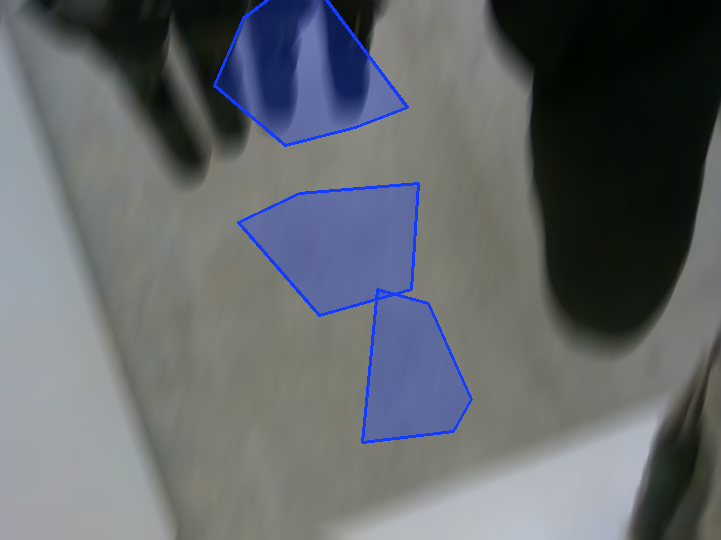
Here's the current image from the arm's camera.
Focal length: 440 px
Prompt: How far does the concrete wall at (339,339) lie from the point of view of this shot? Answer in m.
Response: ~0.667 meters.

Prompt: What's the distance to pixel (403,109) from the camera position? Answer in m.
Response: ~0.680 meters.

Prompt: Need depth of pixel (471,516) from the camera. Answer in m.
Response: ~0.586 meters.

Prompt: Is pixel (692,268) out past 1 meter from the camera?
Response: No.

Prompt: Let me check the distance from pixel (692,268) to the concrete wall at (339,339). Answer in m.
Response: ~0.577 meters.

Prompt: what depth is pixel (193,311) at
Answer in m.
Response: ~0.654 meters.

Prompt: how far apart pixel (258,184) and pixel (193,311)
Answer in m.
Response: ~0.215 meters.

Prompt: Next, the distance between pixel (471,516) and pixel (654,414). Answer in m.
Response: ~0.338 meters.

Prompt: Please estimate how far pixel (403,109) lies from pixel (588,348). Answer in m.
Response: ~0.473 meters.

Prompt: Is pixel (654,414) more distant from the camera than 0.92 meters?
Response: No.

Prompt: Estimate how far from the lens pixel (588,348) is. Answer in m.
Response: ~0.693 meters.

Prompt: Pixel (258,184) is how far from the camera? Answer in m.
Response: ~0.663 meters.

